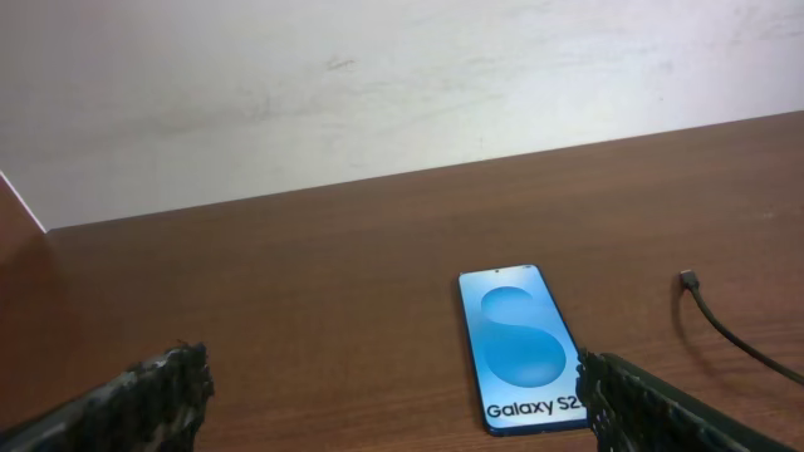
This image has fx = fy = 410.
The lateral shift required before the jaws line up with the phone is 4 inches to the right.
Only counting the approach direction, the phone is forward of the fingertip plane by 7 inches.
